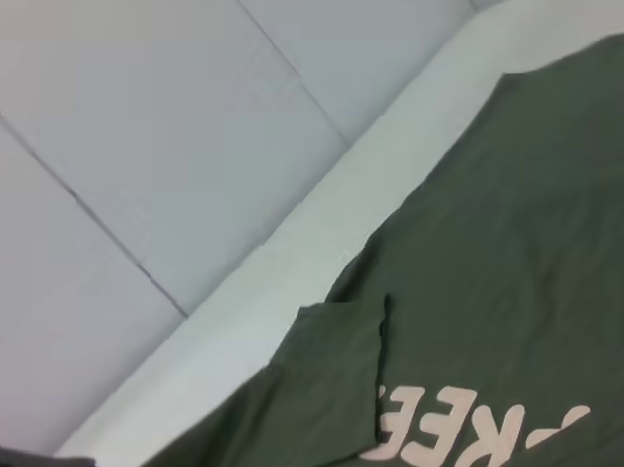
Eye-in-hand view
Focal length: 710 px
### Camera-wise, the spot at 241,347 or the spot at 250,2, which is closer?
the spot at 241,347

### Camera-wise, the spot at 248,392 or the spot at 101,100, which is closer?
the spot at 248,392

### Camera-wise, the spot at 414,78 or the spot at 302,218, which is closer?
the spot at 302,218

